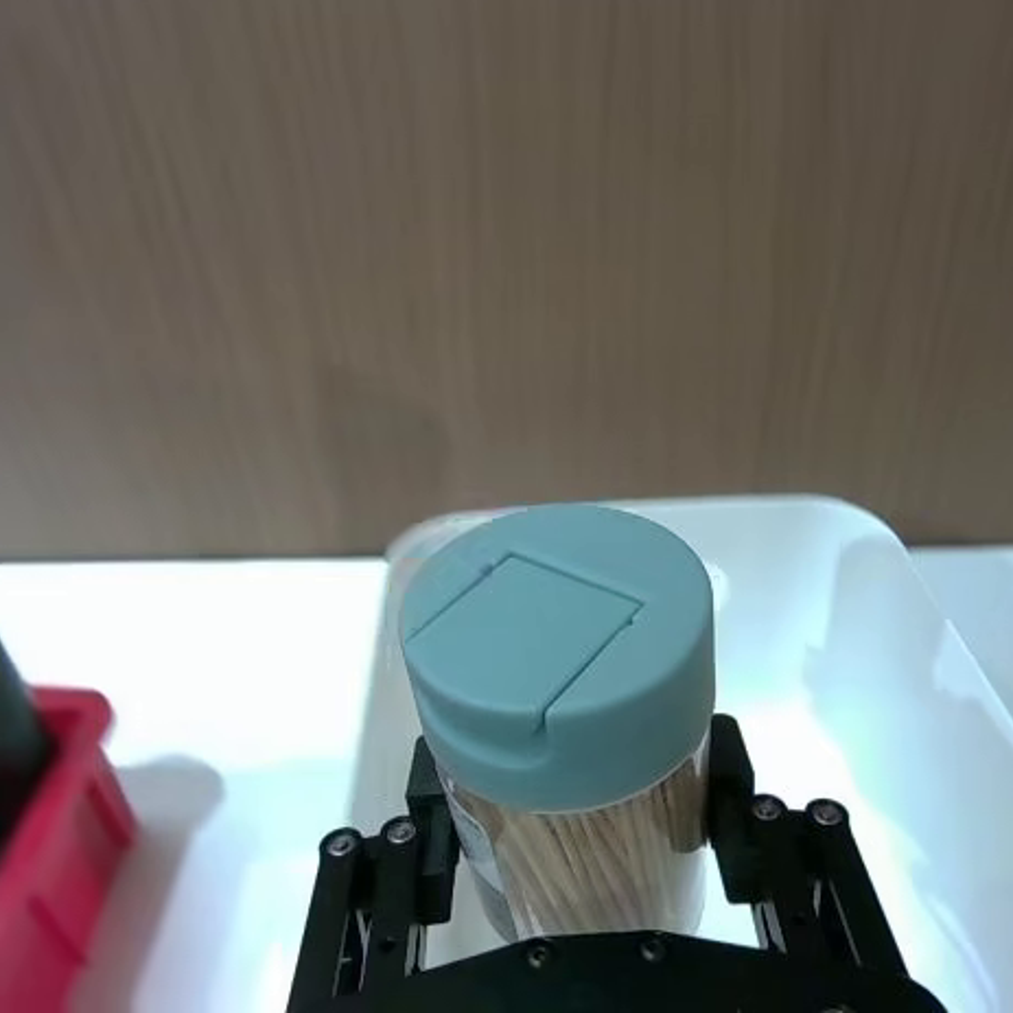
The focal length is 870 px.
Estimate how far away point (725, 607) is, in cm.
37.0
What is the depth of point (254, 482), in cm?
47.7
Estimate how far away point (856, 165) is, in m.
0.367
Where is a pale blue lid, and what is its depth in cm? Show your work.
Location: (554, 629)
Endpoints: (408, 662), (712, 653)
Apparent size = √((712 - 408)² + (662 - 653)²) = 304 px
Real size ≈ 4.1 cm
Depth = focal length · real size / apparent size = 870 · 4.1 / 304 = 11.7 cm
